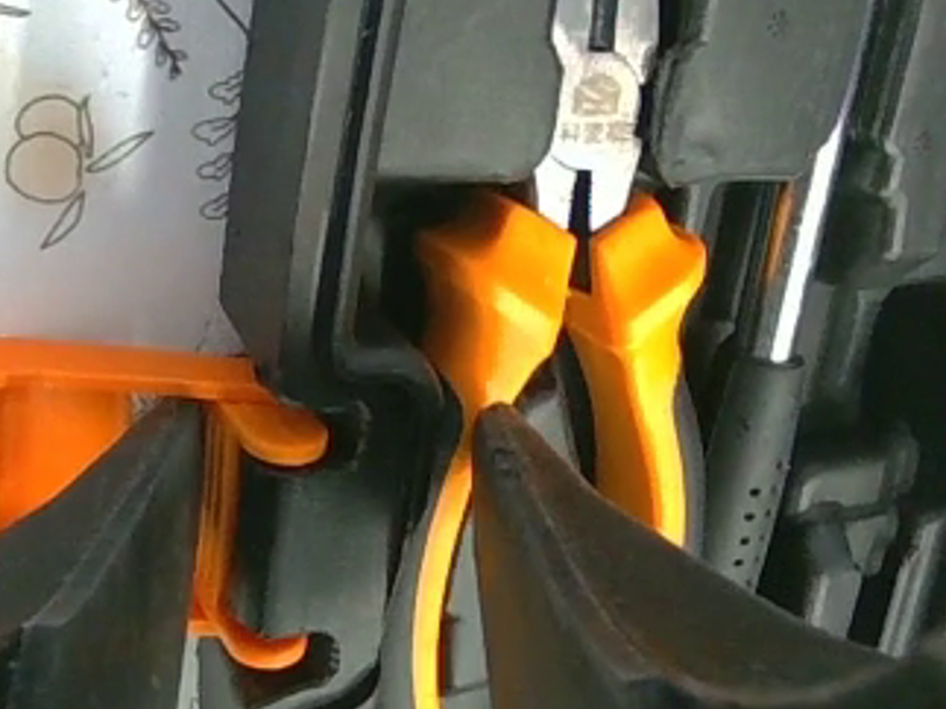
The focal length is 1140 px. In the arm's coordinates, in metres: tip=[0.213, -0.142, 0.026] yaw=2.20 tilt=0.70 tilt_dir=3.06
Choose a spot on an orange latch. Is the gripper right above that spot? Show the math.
Orange latch: pixel (21, 411)
Spot straight below the gripper: (337, 420)
Offset right in the picture ≈ -0.037 m
Offset up in the picture ≈ 0.003 m
Picture right, in the arm's axes = (cos(yaw), sin(yaw)) = (cos(2.20), sin(2.20)) = (-0.589, 0.808)
Picture up, in the arm's axes = (-sin(yaw), cos(yaw)) = (-0.808, -0.589)
Move = offset right × picture right + offset up × picture up = -0.037 × (-0.589, 0.808) + 0.003 × (-0.808, -0.589) = (0.019, -0.032) m
Target = tip + move = (0.213, -0.142) + (0.019, -0.032) = (0.232, -0.174) m
Length of the move = √(0.019² + (-0.032)²) = 0.037 m
Lined up (within 0.02 m)? 0.037 ≥ 0.02, so no
